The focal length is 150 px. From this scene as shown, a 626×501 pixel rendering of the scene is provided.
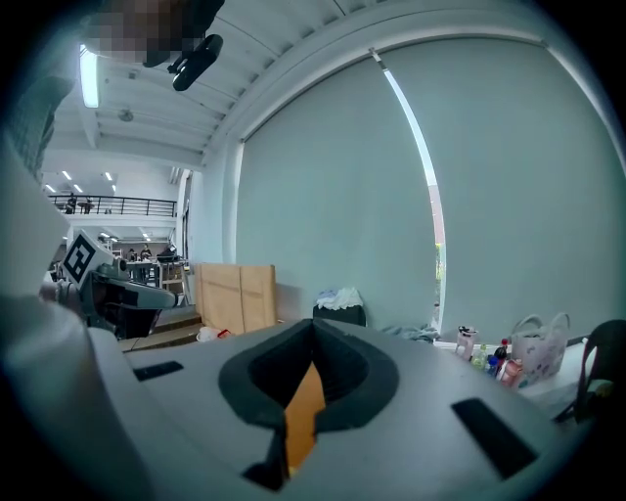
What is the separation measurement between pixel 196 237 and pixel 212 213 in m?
0.995

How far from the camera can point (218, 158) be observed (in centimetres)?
160.6

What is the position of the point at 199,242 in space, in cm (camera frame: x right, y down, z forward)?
(-180.0, -9.3, 202.5)

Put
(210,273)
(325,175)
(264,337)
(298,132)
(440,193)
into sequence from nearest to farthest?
1. (264,337)
2. (440,193)
3. (325,175)
4. (298,132)
5. (210,273)

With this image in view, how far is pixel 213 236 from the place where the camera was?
1.558 metres

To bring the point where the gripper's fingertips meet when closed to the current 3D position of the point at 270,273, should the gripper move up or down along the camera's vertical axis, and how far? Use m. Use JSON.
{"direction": "down", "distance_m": 0.103}

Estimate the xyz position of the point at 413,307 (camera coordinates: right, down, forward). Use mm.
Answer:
(536, 317, 663)

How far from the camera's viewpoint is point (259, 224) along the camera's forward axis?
4.277ft

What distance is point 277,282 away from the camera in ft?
3.887

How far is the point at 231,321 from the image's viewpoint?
3.986ft

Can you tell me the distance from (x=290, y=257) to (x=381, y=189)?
762 mm

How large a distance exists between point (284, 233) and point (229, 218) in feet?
2.568

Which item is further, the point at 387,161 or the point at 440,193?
the point at 387,161

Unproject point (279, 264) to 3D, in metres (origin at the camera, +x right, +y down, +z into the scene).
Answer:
(-0.263, 0.134, 1.167)

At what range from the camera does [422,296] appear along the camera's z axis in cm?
63.8

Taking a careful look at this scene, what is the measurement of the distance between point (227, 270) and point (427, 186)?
158.4 cm

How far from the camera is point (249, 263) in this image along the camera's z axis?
1.397 meters

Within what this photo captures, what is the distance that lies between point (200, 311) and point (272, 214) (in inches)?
76.60

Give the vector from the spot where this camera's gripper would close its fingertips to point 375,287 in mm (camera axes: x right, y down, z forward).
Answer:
(361, 167, 672)

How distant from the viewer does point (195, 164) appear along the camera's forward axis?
1.897 m

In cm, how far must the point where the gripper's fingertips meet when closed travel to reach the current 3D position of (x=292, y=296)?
104.9

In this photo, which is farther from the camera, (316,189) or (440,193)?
(316,189)

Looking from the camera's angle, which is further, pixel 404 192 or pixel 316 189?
pixel 316 189

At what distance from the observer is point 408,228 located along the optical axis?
66.7cm

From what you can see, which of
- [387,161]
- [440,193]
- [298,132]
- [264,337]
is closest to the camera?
[264,337]

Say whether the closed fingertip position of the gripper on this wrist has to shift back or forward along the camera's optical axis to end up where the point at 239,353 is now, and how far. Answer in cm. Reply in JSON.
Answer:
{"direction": "back", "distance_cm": 5.1}

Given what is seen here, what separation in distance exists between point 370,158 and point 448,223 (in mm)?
547
